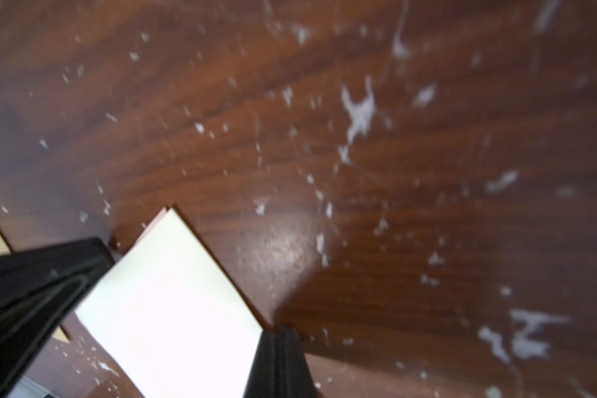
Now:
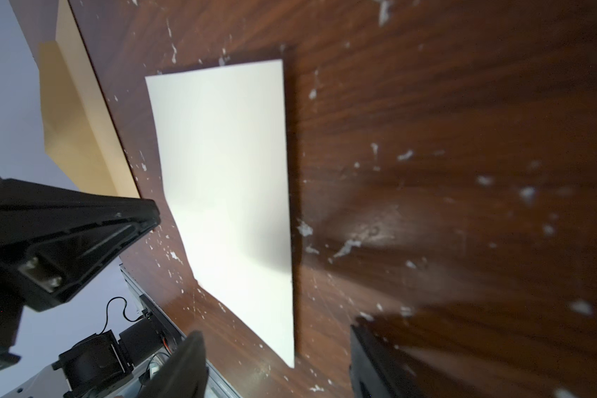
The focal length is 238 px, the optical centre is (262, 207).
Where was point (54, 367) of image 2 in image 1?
out of view
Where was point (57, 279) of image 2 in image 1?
moved
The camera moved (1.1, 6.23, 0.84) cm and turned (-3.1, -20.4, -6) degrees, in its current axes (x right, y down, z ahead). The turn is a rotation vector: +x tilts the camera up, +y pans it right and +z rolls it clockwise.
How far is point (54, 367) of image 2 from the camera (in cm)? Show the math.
Same point in image 1: out of view, so can't triangulate
Depth: about 37.1 cm
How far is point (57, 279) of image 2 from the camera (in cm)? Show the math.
Same point in image 1: it moved, so can't triangulate
Depth: about 14.8 cm
